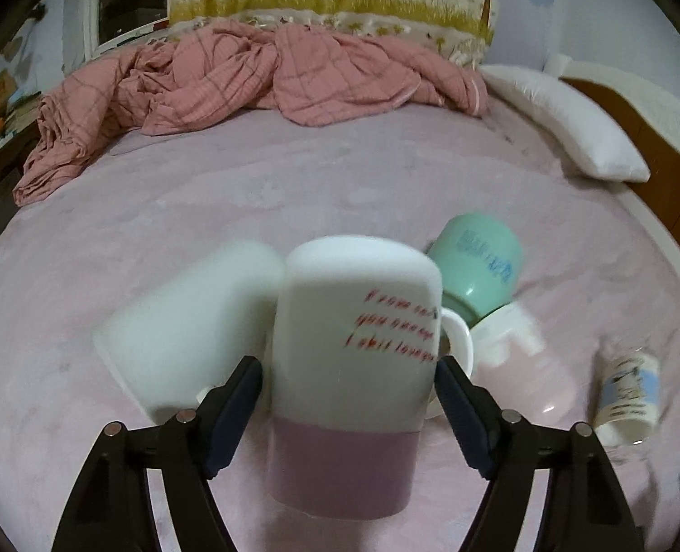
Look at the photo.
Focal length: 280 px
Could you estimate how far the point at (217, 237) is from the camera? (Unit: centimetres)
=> about 29.7 cm
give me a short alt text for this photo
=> A black gripper around a white and mauve cup with red writing, with other cups lying on a bed.
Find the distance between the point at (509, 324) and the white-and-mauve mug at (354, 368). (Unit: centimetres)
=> about 13.6 cm
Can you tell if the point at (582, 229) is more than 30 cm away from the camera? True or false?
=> true
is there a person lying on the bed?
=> No, nobody's in view.
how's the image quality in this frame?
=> It's dim and a bit soft, with the closer objects looking blurry.
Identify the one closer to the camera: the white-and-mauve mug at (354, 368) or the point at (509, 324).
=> the white-and-mauve mug at (354, 368)
